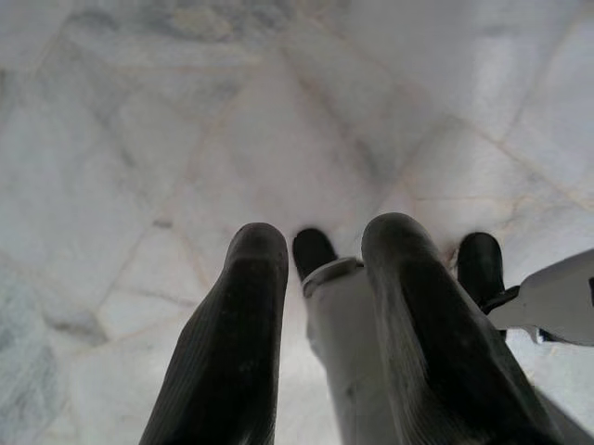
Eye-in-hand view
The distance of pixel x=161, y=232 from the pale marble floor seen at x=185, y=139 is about 16.5 cm.
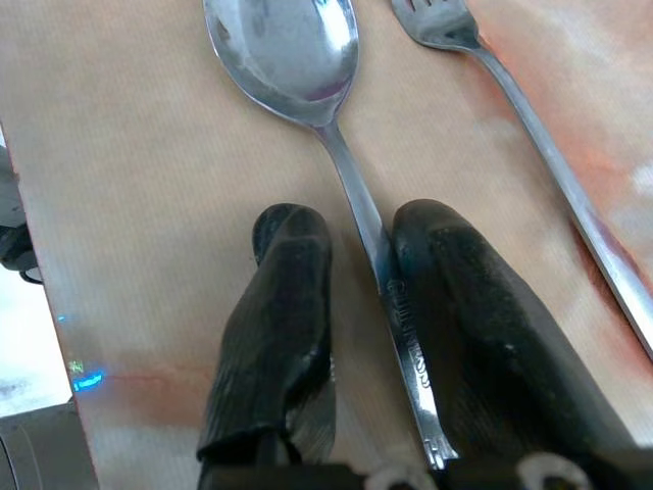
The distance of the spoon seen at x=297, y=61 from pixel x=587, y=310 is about 10.0 cm.
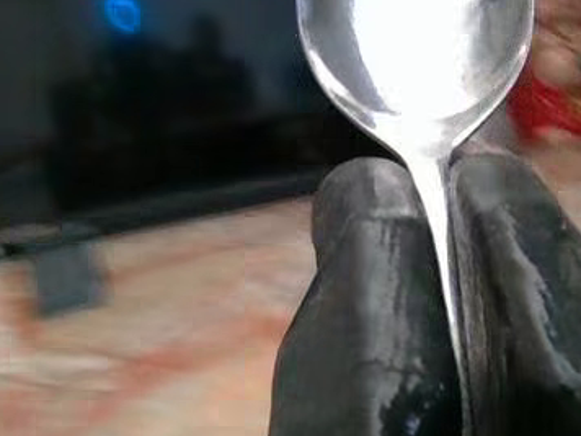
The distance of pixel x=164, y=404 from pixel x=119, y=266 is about 38.5 cm.
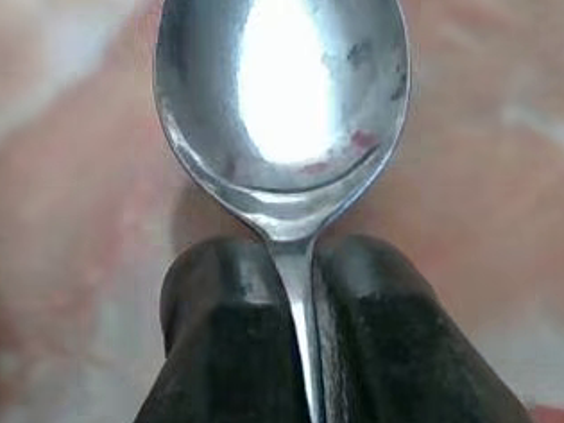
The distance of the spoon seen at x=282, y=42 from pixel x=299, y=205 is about 2.6 cm.
